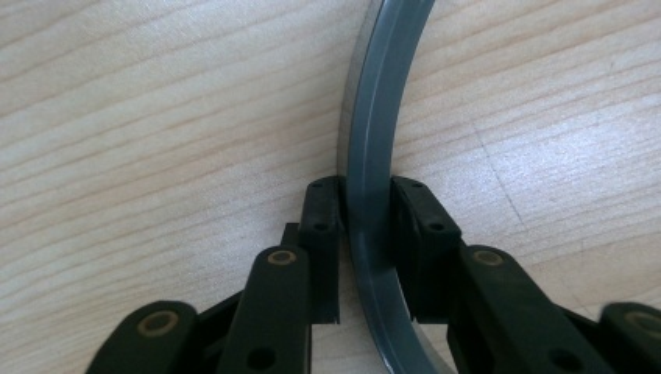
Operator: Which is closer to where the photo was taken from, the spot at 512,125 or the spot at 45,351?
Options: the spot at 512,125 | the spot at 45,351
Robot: the spot at 512,125
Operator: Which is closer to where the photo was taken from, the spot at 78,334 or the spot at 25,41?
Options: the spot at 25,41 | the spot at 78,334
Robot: the spot at 25,41
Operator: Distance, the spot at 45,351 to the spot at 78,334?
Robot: 1.5 centimetres
